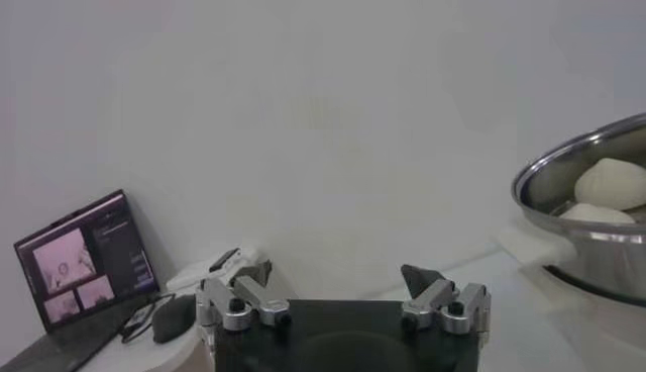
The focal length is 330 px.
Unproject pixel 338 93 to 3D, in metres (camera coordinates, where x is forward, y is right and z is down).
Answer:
(0.651, 0.028, -0.183)

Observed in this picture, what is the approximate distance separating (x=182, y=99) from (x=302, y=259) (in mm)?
430

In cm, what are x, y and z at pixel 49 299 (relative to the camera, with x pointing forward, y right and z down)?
(81.9, -68.5, 27.9)

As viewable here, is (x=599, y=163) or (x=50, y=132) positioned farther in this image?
(x=50, y=132)

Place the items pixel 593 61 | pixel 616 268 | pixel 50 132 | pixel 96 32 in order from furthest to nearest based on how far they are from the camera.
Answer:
pixel 50 132, pixel 96 32, pixel 593 61, pixel 616 268

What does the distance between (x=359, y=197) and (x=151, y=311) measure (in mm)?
457

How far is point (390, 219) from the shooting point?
0.687 meters

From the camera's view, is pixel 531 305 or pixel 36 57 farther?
pixel 36 57

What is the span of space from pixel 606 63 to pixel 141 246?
988 millimetres

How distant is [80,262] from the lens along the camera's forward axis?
79.2 centimetres

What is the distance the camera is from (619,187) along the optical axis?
1.241 ft

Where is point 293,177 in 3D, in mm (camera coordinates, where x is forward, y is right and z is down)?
(701, -66, -21)

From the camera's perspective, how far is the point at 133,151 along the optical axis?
748mm

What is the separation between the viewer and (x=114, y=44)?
704mm

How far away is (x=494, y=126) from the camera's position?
620 mm

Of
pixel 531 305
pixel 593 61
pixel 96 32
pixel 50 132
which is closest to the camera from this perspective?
pixel 531 305

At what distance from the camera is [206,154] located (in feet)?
2.369

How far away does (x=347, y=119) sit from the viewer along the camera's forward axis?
25.97 inches

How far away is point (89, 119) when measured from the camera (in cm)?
75.0

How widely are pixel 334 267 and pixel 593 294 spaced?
49.0cm

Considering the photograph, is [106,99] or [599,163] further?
[106,99]

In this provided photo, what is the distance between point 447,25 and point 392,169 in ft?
0.912

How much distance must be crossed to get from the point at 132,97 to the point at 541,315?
0.864m
